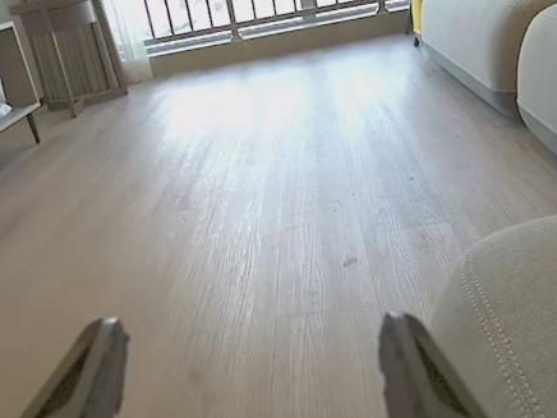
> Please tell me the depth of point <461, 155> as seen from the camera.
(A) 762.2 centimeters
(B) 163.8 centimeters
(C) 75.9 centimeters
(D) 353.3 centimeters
(B) 163.8 centimeters
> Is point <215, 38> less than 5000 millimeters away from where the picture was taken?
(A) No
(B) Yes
(B) Yes
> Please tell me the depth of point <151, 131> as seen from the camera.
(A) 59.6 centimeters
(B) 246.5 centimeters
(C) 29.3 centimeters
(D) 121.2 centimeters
(B) 246.5 centimeters
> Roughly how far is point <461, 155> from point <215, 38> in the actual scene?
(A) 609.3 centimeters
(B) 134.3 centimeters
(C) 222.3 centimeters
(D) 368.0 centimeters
(C) 222.3 centimeters
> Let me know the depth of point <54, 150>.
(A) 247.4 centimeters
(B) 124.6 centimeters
(A) 247.4 centimeters
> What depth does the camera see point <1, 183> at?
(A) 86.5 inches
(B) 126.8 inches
(A) 86.5 inches
